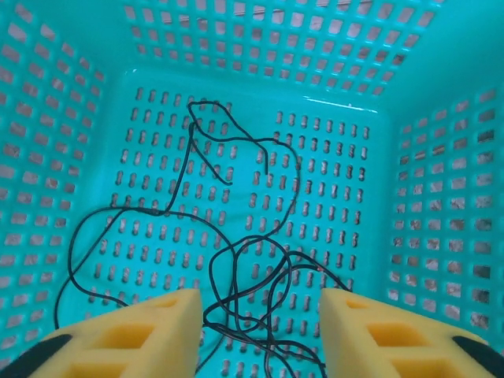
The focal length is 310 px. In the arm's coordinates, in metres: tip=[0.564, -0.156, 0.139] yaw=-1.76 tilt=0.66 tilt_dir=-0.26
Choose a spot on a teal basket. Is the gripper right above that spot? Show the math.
Teal basket: at (382, 90)
Going straight down, the gripper lands at: (251, 278)
Error right in the image ≈ 0.085 m
Error up in the image ≈ 0.120 m
Image right, in the arm's axes = (cos(yaw), sin(yaw)) = (cos(-1.76), sin(-1.76)) = (-0.188, -0.982)
Image up, in the arm's axes = (-sin(yaw), cos(yaw)) = (0.982, -0.188)
Move = error right * image right + error up * image up = 0.085 * (-0.188, -0.982) + 0.120 * (0.982, -0.188) = (0.102, -0.106) m
Target = tip + move = (0.564, -0.156) + (0.102, -0.106) = (0.666, -0.262) m
Length of the move = sqrt(0.102^2 + (-0.106)^2) = 0.147 m
Lined up (within 0.02 m)? 0.147 >= 0.02, so no
